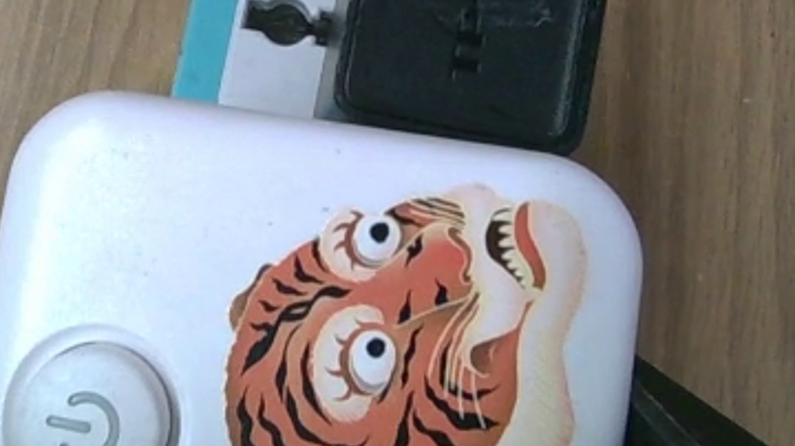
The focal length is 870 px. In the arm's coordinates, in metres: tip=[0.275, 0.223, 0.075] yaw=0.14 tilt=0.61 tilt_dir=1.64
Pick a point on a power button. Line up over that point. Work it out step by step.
Power button: pixel (85, 413)
Spot straight below the gripper: (277, 399)
Offset right in the image ≈ -0.017 m
Offset up in the image ≈ 0.004 m
Image right, in the arm's axes = (cos(yaw), sin(yaw)) = (cos(0.14), sin(0.14)) = (0.990, 0.140)
Image up, in the arm's axes = (-sin(yaw), cos(yaw)) = (-0.140, 0.990)
Move = offset right × image right + offset up × image up = -0.017 × (0.990, 0.140) + 0.004 × (-0.140, 0.990) = (-0.017, 0.002) m
New position = tip + move = (0.275, 0.223) + (-0.017, 0.002) = (0.258, 0.225) m
Distance to move = √((-0.017)² + 0.002²) = 0.017 m
Lined up before moving (within 0.02 m)? 0.017 < 0.02, so yes
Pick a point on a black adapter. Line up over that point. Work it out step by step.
Black adapter: pixel (469, 23)
Spot straight below the gripper: (277, 399)
Offset right in the image ≈ 0.019 m
Offset up in the image ≈ 0.040 m
Image right, in the arm's axes = (cos(yaw), sin(yaw)) = (cos(0.14), sin(0.14)) = (0.990, 0.140)
Image up, in the arm's axes = (-sin(yaw), cos(yaw)) = (-0.140, 0.990)
Move = offset right × image right + offset up × image up = 0.019 × (0.990, 0.140) + 0.040 × (-0.140, 0.990) = (0.013, 0.042) m
New position = tip + move = (0.275, 0.223) + (0.013, 0.042) = (0.288, 0.265) m
Distance to move = √(0.013² + 0.042²) = 0.044 m
Lined up before moving (within 0.02 m)? 0.044 ≥ 0.02, so no
